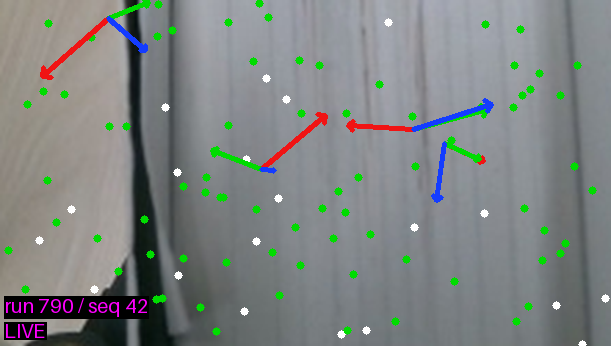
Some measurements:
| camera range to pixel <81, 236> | 25.0 centimeters. |
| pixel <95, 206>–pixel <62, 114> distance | 4.4 centimeters. |
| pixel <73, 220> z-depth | 25.2 centimeters. |
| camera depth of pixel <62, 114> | 26.2 centimeters. |
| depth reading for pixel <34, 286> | 24.4 centimeters. |
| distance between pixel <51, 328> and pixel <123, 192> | 6.5 centimeters. |
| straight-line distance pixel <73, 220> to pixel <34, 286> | 3.2 centimeters. |
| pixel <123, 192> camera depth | 25.5 centimeters. |
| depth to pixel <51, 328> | 24.1 centimeters. |
